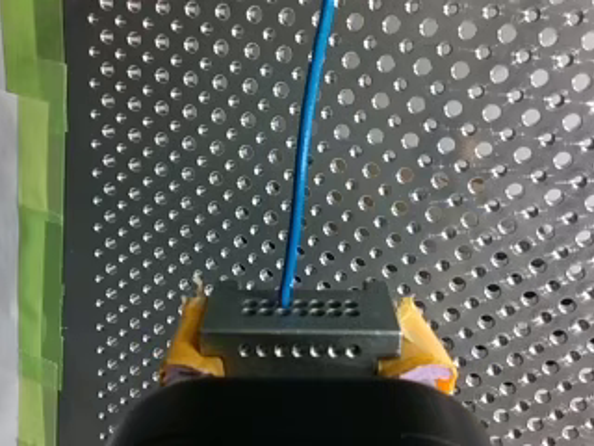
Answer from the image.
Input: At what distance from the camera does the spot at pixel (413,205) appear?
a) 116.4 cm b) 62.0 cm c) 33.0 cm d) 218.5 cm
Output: c
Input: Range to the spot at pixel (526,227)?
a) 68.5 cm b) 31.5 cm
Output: b
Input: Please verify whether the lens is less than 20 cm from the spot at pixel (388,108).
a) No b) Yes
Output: a
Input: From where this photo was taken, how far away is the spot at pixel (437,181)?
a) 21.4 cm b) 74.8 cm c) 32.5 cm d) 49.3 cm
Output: c
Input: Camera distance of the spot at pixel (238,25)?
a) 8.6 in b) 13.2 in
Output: b
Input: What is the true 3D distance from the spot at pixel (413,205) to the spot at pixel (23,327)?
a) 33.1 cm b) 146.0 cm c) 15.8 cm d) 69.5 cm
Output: a
